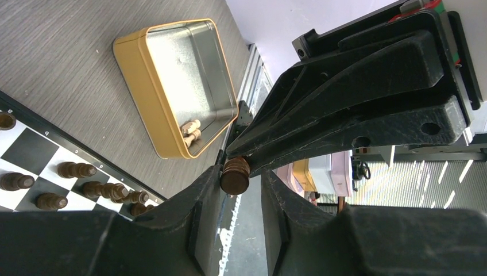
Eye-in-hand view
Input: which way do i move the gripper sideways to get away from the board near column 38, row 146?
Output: right
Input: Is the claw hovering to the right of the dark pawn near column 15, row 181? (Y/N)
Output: Y
